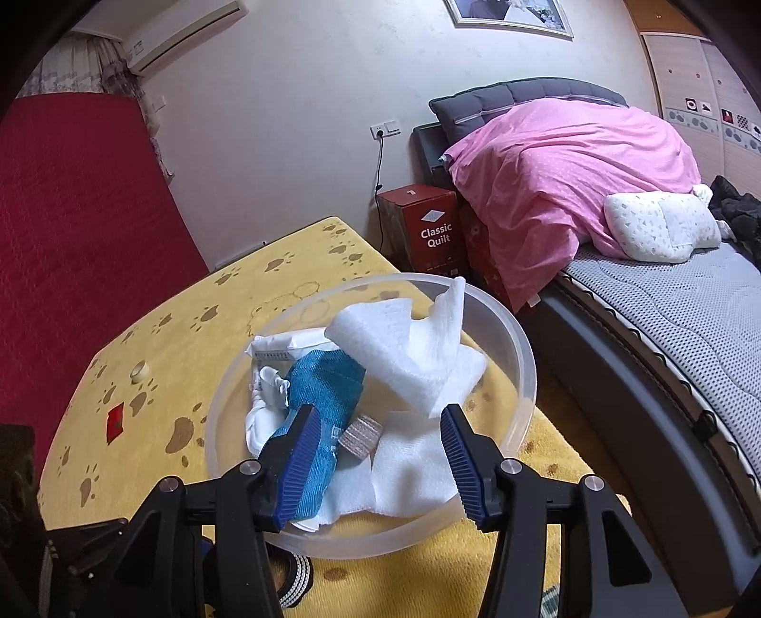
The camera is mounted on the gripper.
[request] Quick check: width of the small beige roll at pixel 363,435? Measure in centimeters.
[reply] Around 1.9 centimeters
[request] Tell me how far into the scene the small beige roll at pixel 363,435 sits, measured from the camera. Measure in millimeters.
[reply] Around 151 millimeters
